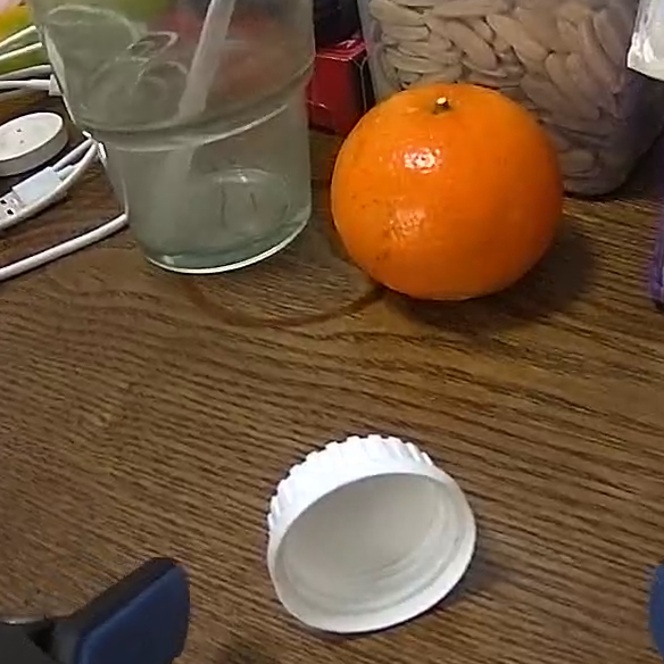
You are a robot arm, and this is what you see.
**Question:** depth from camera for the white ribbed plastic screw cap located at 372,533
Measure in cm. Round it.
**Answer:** That's 16 cm.

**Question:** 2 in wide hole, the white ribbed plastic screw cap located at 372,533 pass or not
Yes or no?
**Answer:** Yes.

